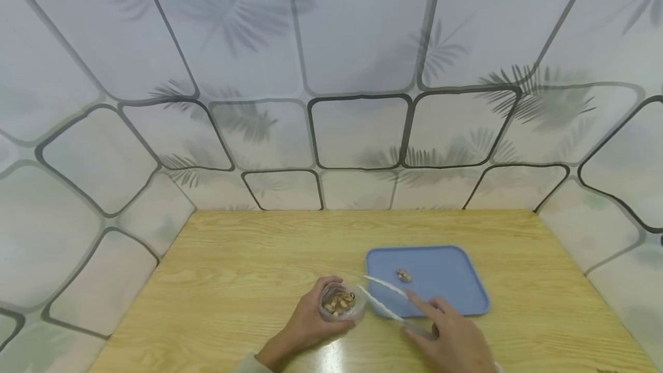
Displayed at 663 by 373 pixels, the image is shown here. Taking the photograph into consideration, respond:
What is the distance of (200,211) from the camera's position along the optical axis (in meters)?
0.736

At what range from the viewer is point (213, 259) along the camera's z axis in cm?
62.0

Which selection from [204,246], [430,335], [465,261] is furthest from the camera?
[204,246]

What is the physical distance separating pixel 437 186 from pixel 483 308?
0.992 feet

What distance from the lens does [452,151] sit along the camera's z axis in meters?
0.544

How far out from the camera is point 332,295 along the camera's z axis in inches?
20.18

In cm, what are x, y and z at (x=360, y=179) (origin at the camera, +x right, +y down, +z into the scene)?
(7.5, -1.8, 61.7)

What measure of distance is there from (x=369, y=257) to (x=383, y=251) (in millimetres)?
39

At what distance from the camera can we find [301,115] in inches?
18.84

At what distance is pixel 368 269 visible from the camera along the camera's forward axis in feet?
1.882

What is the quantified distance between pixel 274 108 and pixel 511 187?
1.986ft

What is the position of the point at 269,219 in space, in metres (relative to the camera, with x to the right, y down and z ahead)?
(-0.176, 0.107, 0.721)

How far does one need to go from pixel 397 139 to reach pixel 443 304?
0.344 m

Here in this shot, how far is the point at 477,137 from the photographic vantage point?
51.4cm

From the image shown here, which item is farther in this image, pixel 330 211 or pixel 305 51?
pixel 330 211

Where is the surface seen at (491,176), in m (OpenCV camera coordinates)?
(0.389, -0.025, 0.602)

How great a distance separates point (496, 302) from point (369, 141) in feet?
1.463

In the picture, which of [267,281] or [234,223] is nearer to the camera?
[267,281]

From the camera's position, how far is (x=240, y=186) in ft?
2.232

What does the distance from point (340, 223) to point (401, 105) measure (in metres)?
0.379

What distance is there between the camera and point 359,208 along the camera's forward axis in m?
0.718

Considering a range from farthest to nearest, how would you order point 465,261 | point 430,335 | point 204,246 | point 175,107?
1. point 204,246
2. point 465,261
3. point 175,107
4. point 430,335

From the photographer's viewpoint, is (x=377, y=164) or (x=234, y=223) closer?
(x=377, y=164)
